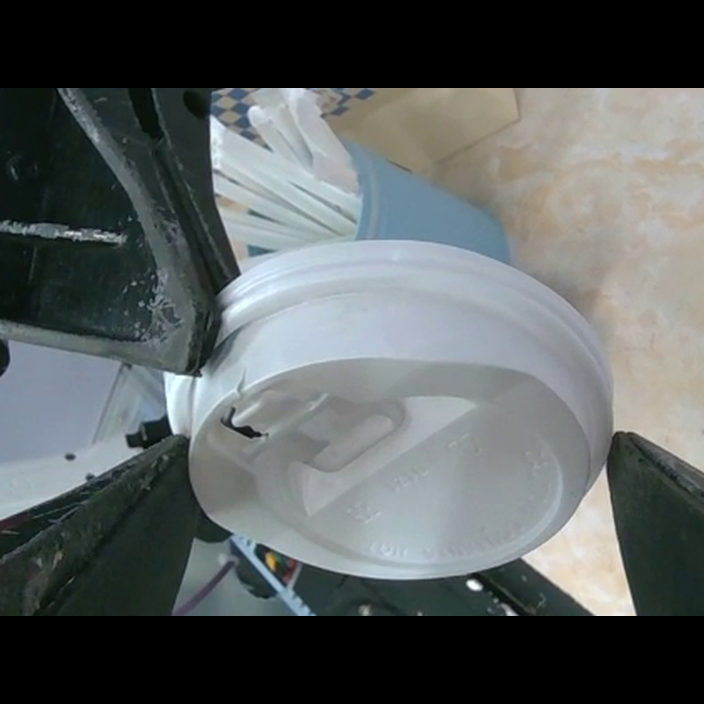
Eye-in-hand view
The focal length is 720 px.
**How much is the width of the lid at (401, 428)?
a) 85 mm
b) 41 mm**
a)

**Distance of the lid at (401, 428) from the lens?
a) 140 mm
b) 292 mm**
a)

